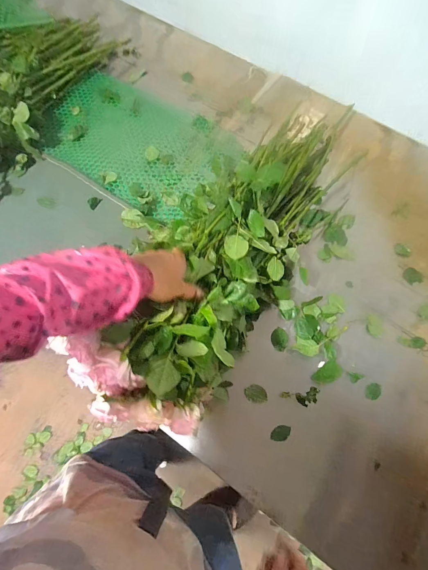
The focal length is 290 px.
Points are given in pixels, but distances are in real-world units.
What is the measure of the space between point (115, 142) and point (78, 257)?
55.5 cm

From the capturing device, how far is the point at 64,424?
1216 mm

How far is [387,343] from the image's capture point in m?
0.612

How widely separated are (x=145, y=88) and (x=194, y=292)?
2.392ft

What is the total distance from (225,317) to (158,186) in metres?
0.412

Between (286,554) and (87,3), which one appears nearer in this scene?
(286,554)

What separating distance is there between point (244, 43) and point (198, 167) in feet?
4.071

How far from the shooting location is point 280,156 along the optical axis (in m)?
0.676

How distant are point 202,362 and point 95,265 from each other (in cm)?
22.0

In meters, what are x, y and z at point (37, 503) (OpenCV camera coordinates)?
(-0.249, 0.308, 0.408)

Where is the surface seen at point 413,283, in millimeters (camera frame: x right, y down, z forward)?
(447, -3, 649)

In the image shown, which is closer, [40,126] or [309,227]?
[309,227]

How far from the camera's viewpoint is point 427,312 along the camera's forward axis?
2.058 ft

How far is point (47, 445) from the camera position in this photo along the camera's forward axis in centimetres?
117.8

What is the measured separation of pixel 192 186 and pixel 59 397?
3.556 ft

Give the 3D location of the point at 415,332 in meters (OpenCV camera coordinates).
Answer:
(0.432, 0.102, 0.621)

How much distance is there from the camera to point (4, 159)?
0.729m

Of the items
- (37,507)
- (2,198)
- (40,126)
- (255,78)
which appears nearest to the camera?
(37,507)

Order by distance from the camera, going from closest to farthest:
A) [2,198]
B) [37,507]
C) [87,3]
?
[37,507], [2,198], [87,3]

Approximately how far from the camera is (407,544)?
0.500 meters

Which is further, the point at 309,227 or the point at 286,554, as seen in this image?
the point at 309,227

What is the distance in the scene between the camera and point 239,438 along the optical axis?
928mm

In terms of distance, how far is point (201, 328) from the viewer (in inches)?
15.62
